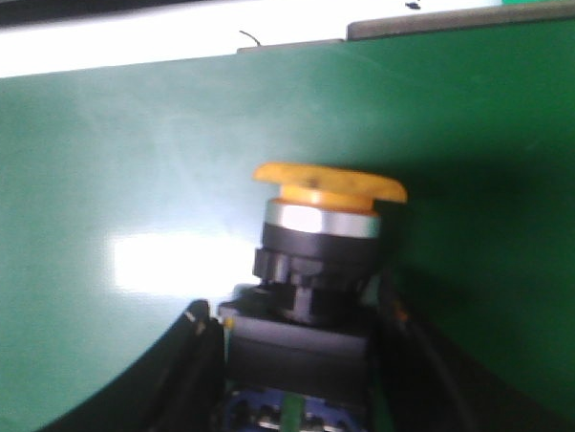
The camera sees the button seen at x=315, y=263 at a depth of 9.9cm.
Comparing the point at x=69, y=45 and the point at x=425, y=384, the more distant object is the point at x=69, y=45.
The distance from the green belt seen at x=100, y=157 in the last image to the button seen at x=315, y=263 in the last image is 8.1cm.
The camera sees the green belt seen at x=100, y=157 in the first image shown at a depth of 14.2cm.
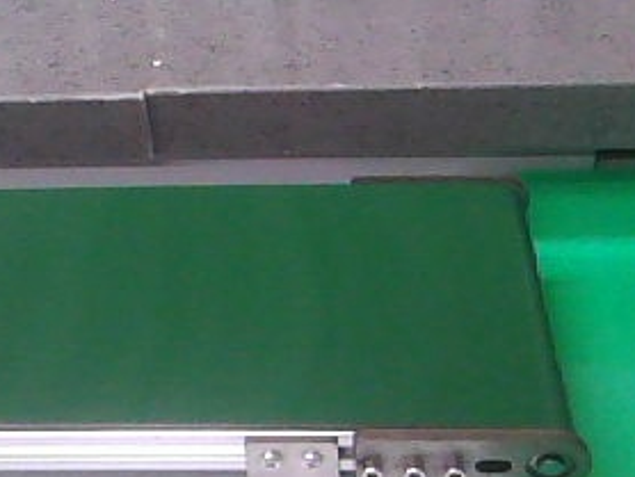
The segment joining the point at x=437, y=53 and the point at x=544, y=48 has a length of 5.3cm.
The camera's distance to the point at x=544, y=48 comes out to 56.7cm.
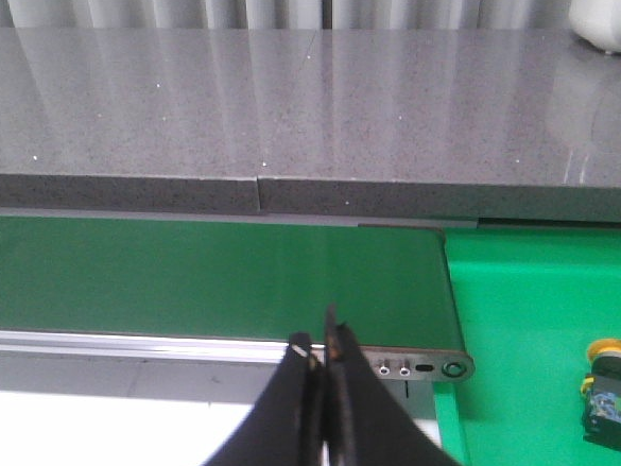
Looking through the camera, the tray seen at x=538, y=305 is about 49.5cm away.
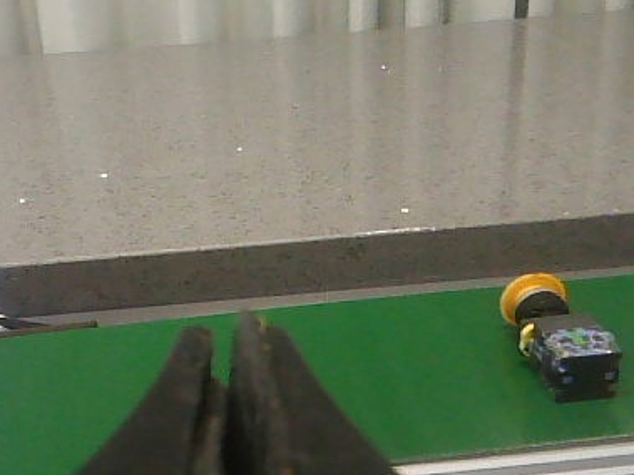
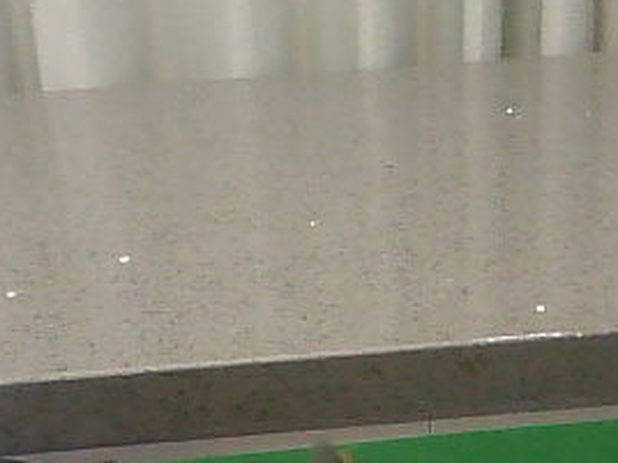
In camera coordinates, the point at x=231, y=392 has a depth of 56.7cm.
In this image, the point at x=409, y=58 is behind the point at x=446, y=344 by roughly 60.9cm.
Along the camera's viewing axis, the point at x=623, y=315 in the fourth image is 52.3cm out.
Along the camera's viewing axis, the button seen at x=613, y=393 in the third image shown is 37.1cm out.
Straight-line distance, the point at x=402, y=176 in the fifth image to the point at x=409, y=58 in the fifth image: 37.2cm.
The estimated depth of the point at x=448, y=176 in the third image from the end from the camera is 51.2cm.
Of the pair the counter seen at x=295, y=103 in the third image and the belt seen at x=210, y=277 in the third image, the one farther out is the counter.
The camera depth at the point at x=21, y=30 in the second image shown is 60.9cm.
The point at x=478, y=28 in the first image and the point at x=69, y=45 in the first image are 18.9cm apart.
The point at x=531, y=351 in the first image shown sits 12.7cm from the camera.
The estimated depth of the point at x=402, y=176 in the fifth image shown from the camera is 83.3cm.
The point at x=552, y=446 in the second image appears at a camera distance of 40.3cm.
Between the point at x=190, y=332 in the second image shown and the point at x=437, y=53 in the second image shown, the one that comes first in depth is the point at x=190, y=332 in the second image shown.
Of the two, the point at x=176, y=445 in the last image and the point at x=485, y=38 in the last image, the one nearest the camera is the point at x=176, y=445 in the last image.
